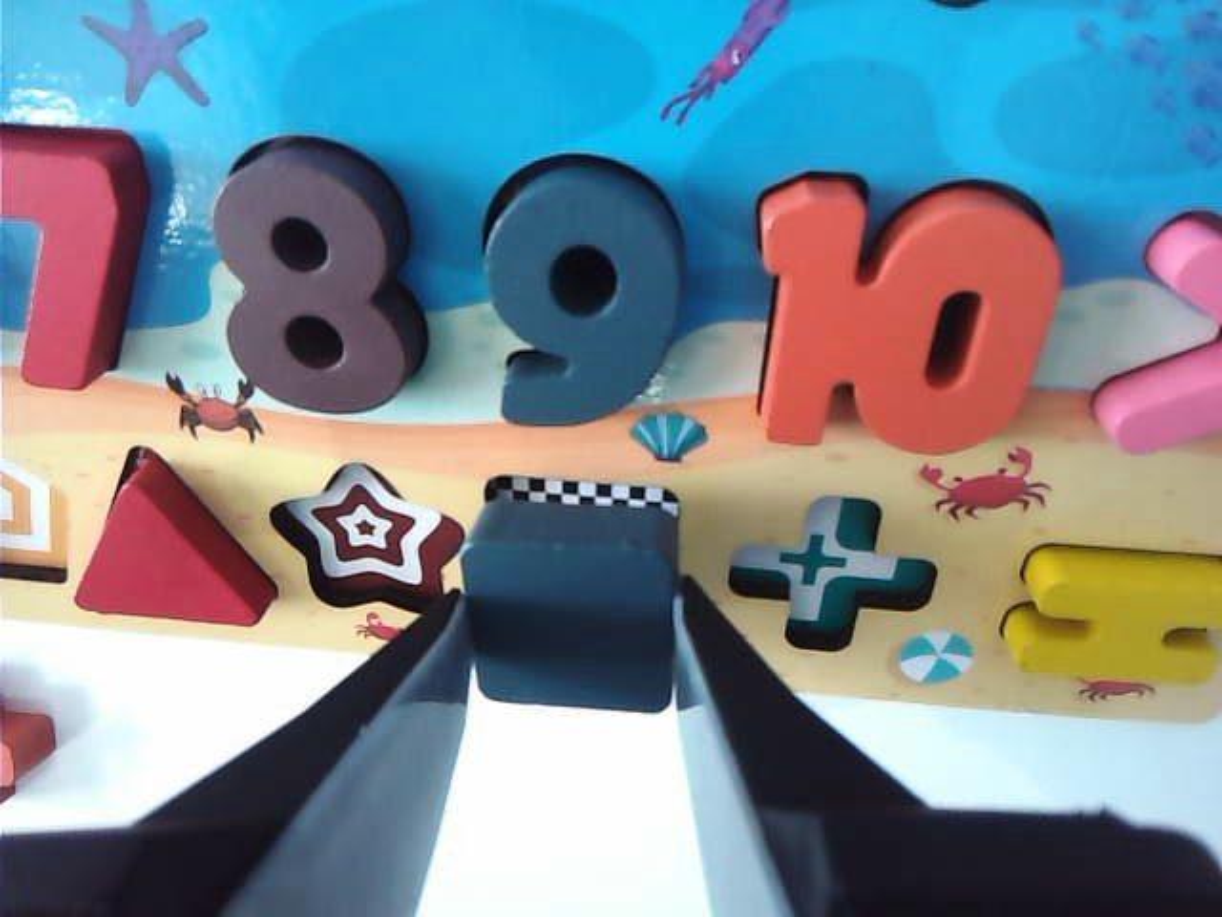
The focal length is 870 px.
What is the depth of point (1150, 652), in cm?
14.8
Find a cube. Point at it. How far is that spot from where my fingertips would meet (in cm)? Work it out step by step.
Where the fingertips would meet: pixel (570, 610), depth ≈ 13.7 cm
Cube: pixel (569, 608), depth ≈ 13.1 cm
Ahead = object depth - fingertip depth = 13.1 - 13.7 = -0.6 cm
Right of the fingertips ≈ 0.0 cm
Down from the fingertips ≈ -0.1 cm
Total distance = √(ahead² + right² + down²) = √((-0.6)² + 0.0² + (-0.1)²) = 0.6 cm
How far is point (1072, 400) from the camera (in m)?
0.131
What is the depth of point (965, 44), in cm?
10.7
